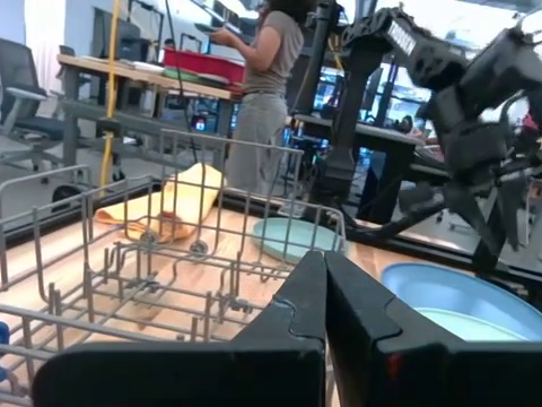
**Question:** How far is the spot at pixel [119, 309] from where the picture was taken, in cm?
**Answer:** 41.8 centimeters

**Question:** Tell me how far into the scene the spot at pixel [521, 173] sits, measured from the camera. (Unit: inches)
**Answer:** 15.3 inches

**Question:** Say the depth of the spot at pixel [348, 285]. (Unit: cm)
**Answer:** 8.1 centimeters

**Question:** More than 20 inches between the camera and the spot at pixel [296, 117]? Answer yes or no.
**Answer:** Yes

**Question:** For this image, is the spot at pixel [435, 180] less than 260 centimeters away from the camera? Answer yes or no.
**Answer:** Yes

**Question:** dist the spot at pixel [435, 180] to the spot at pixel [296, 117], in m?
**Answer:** 0.565 meters

